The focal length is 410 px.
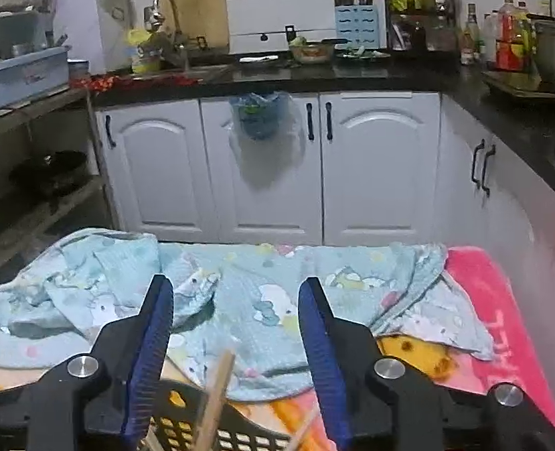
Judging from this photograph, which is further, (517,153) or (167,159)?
(167,159)

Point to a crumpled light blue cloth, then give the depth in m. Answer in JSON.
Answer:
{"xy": [240, 297], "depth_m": 0.533}

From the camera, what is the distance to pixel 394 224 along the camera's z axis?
58.23 inches

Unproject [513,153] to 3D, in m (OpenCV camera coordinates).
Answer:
(0.479, -0.131, 0.722)

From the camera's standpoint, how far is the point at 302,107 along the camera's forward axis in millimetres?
1321

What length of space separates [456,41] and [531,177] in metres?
1.119

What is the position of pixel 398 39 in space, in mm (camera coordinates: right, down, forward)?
(535, -774, 1577)

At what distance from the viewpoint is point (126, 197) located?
158.8 centimetres

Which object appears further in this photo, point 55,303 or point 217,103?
point 217,103

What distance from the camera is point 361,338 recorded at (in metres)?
0.100

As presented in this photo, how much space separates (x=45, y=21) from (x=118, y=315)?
1452 mm

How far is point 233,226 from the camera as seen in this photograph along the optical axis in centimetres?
159.7

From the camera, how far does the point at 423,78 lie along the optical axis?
1.224 meters

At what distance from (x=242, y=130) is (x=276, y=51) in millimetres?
609

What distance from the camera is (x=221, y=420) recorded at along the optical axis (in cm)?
26.7

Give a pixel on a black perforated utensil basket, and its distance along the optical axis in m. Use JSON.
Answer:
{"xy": [219, 445], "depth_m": 0.283}

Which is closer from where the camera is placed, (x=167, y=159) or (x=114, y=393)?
(x=114, y=393)

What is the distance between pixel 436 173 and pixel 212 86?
2.717 ft

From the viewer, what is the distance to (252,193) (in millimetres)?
1505
